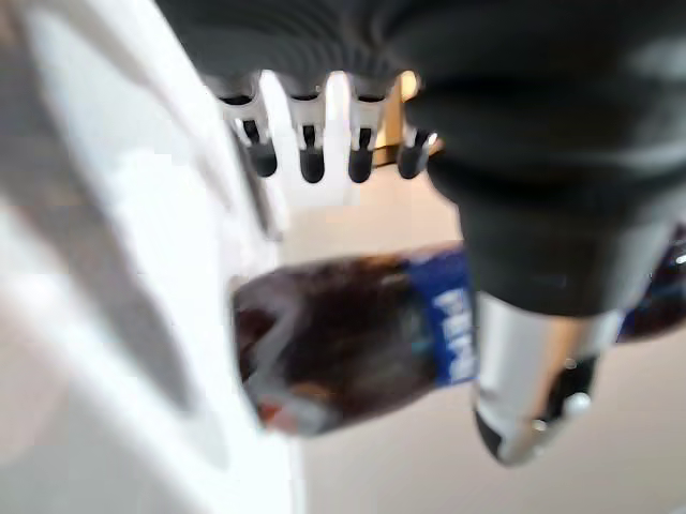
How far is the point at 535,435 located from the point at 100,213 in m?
0.133

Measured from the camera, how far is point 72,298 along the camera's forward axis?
6.9 cm

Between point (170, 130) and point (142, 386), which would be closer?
point (142, 386)

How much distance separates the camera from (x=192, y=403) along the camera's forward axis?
0.379 ft

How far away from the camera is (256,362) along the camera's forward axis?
142 mm

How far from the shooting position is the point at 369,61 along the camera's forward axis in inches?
2.89

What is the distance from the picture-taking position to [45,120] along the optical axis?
0.068 metres

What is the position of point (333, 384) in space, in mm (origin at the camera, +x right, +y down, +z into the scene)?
(-7, 44, 135)

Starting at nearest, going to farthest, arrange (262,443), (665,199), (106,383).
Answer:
1. (665,199)
2. (106,383)
3. (262,443)

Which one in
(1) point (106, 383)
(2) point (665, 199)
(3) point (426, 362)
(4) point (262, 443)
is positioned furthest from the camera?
(4) point (262, 443)

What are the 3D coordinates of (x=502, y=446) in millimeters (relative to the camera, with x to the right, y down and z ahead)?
(48, 54, 107)

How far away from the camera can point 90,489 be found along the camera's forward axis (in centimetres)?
6.6

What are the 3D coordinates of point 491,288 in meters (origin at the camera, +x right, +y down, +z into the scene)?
(0.032, 0.003, 0.075)

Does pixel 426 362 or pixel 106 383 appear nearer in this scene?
pixel 106 383

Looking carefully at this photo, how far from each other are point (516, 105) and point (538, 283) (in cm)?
3.4

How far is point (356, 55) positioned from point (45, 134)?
66 millimetres

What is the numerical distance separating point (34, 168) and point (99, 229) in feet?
0.063

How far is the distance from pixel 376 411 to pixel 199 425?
68 millimetres

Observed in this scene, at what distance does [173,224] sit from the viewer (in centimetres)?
12.4

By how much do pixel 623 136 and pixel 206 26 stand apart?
0.260ft

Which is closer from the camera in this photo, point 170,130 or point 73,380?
point 73,380

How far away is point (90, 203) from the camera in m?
0.079

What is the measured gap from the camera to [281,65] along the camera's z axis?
8.0cm
